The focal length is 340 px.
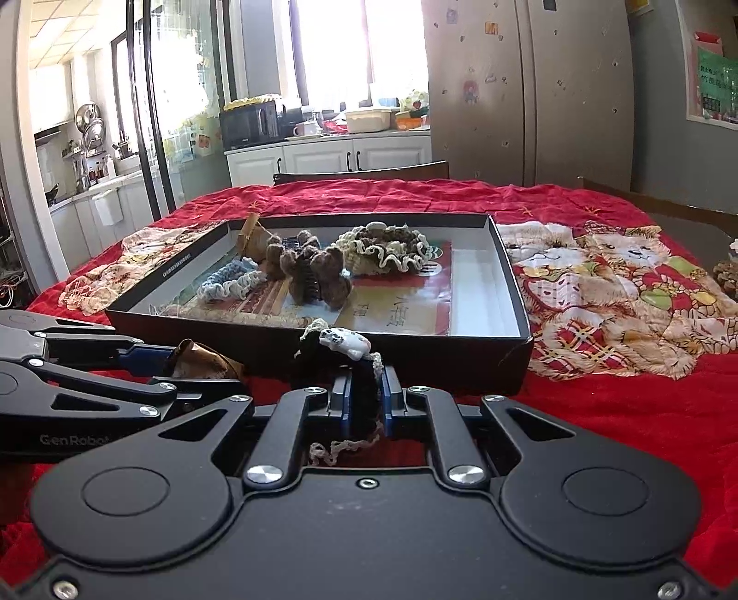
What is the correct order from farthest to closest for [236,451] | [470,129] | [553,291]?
[470,129] → [553,291] → [236,451]

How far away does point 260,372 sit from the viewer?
21.1cm

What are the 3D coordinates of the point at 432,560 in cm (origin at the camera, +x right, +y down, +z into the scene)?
(0.9, 3.8, 3.6)

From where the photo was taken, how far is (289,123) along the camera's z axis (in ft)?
6.405

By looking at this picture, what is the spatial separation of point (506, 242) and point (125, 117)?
12.935 feet

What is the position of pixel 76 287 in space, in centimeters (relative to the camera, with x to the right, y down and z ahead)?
(-43.6, -0.4, 38.0)

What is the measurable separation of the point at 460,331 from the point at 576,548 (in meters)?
0.201

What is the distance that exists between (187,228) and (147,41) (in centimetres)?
170.6

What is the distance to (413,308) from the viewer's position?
0.853ft

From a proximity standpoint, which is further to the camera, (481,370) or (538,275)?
(538,275)

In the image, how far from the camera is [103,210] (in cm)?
224.6

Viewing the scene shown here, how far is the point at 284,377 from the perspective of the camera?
207 millimetres

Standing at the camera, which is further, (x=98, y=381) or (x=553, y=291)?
(x=553, y=291)

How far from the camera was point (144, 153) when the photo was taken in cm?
151.0

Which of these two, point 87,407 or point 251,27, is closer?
point 87,407

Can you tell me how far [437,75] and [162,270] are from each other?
51.60 inches

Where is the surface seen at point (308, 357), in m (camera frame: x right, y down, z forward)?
(-0.026, 0.030, 0.151)

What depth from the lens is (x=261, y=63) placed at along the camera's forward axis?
78.56 inches

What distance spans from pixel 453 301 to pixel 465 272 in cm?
4.9

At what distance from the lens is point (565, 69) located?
98.9 centimetres

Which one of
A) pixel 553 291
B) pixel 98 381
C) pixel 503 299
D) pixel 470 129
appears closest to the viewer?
pixel 98 381

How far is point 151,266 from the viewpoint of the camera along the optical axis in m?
0.414

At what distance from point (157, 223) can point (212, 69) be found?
2.016 metres
